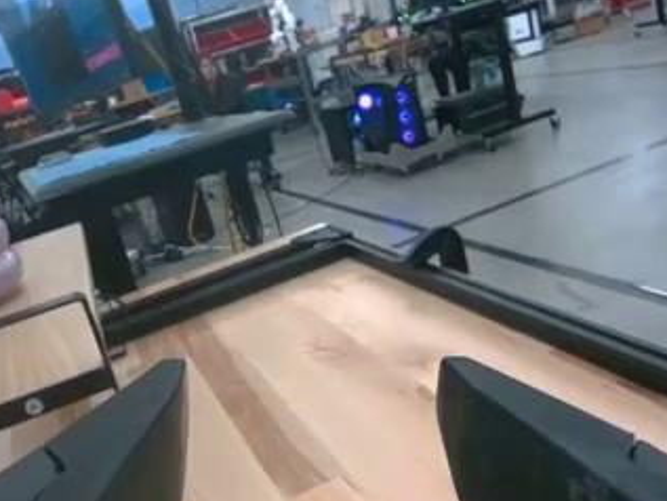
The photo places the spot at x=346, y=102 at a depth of 5.06 metres.
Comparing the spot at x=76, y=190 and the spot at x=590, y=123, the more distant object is the spot at x=590, y=123.
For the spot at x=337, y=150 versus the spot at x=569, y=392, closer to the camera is the spot at x=569, y=392.
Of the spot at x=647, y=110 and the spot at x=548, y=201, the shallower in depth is the spot at x=548, y=201.
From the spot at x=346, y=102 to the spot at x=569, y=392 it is 4.75 metres.
